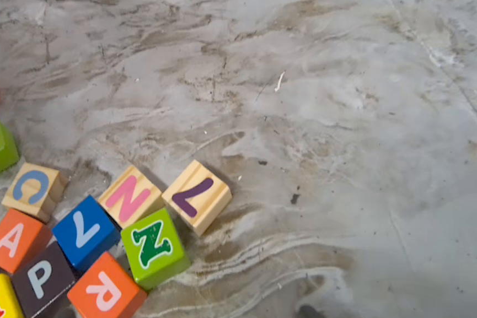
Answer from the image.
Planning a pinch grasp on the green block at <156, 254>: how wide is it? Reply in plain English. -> Side to side, the width of the green block at <156, 254> is about 2.9 centimetres.
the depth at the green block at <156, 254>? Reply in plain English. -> Looking through the camera, the green block at <156, 254> is about 19.6 centimetres away.
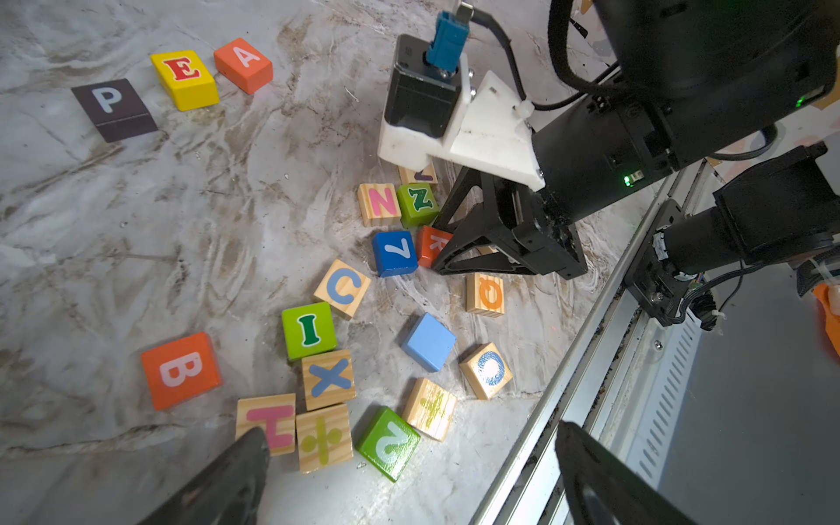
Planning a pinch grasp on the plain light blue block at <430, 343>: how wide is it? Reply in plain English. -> Side to side, the width of the plain light blue block at <430, 343> is about 3.2 centimetres.
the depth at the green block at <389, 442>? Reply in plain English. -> Looking through the camera, the green block at <389, 442> is about 18.2 centimetres away.
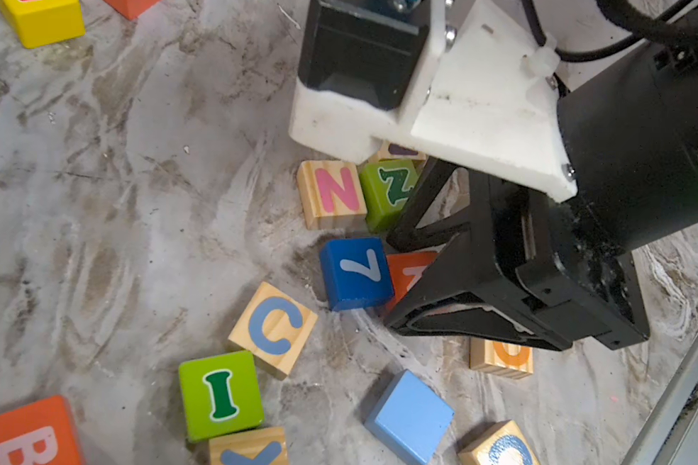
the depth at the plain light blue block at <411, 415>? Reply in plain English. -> Looking through the camera, the plain light blue block at <411, 415> is about 21.5 centimetres away.
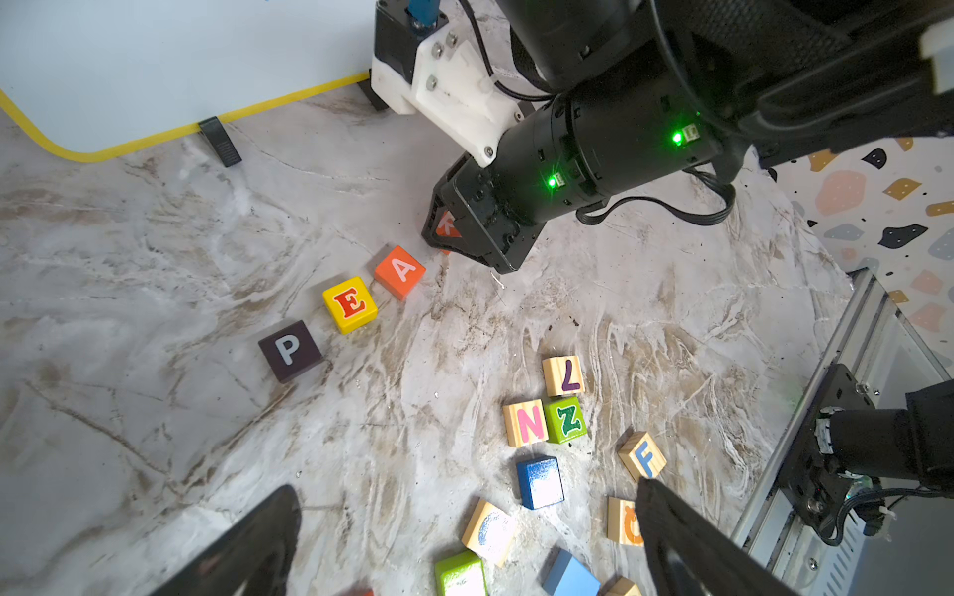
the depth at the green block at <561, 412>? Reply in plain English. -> Looking through the camera, the green block at <561, 412> is about 26.9 centimetres away.
